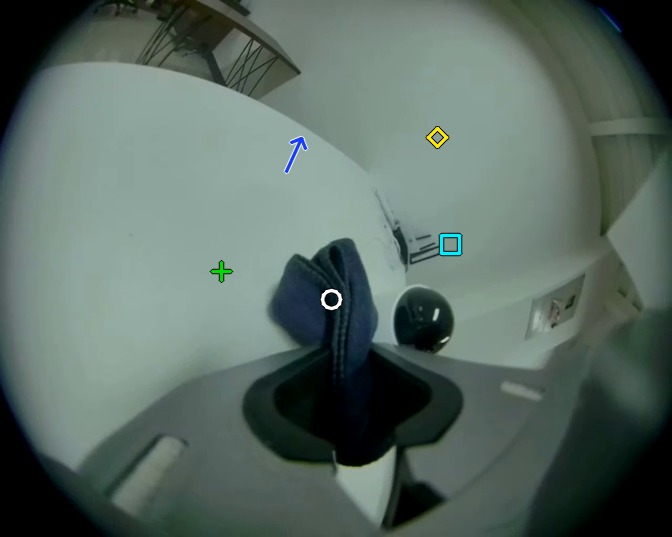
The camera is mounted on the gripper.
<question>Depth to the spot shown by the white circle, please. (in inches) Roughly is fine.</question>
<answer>About 4 inches.</answer>
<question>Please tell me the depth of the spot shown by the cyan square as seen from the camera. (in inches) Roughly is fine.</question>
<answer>About 35 inches.</answer>
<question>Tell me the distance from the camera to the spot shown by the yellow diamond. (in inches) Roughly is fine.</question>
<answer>About 27 inches.</answer>
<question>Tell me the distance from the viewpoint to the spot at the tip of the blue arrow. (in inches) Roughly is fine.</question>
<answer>About 9 inches.</answer>
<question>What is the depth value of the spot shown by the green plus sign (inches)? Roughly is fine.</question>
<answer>About 3 inches.</answer>
